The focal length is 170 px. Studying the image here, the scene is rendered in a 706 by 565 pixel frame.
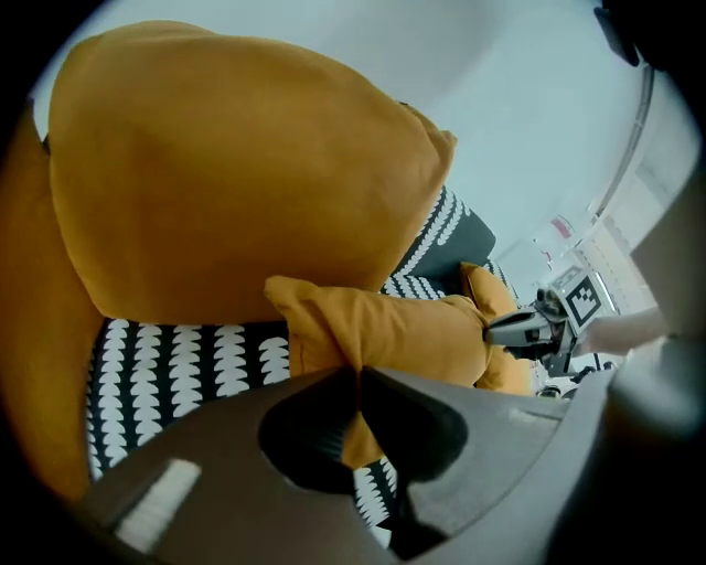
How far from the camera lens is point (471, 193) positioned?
468mm

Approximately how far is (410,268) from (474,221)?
0.286 metres

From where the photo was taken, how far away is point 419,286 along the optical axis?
0.541 m

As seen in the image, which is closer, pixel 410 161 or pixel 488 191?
pixel 410 161

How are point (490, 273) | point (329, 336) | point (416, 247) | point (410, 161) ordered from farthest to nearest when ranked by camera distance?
point (490, 273) > point (416, 247) > point (410, 161) > point (329, 336)

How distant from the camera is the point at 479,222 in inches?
19.11

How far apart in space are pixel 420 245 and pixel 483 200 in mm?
396

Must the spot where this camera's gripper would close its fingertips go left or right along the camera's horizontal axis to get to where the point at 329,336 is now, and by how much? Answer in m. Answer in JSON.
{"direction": "left", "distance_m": 0.025}

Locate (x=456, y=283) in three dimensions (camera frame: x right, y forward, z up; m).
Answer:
(0.452, 0.667, 0.003)

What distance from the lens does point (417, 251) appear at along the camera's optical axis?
1.473ft

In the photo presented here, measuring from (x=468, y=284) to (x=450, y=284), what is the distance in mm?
112

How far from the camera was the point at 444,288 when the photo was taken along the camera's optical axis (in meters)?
0.616

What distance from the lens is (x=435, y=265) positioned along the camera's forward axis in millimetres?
545

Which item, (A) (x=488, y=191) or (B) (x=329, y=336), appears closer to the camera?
(B) (x=329, y=336)

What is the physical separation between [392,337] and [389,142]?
0.170 meters

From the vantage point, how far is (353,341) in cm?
11.0

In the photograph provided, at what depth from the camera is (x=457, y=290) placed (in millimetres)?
646

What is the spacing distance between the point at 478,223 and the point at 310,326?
651 millimetres

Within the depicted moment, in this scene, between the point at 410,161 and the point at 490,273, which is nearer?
the point at 410,161

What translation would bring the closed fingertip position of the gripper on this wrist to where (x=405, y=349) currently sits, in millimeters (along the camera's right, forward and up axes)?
(33, 14, 1)

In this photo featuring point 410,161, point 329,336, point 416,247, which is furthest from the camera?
point 416,247

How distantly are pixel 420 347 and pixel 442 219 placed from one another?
39.9 centimetres

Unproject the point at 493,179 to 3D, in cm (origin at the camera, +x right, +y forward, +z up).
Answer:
(49.5, 42.5, 37.1)

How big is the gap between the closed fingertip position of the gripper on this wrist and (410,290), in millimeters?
430

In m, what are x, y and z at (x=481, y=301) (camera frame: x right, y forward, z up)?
(0.436, 0.484, -0.062)

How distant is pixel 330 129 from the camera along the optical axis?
0.332 feet
